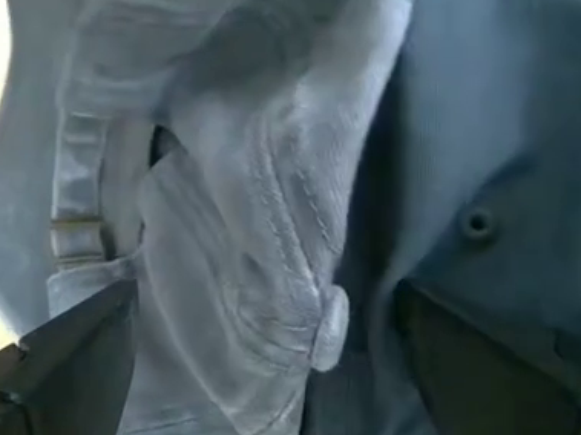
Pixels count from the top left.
Across and up/down, how far is the grey cloth at pixel 543,135 from where the TCP is pointing? Give it in mm. The move is 51 millimeters to the right and 36 millimeters up.
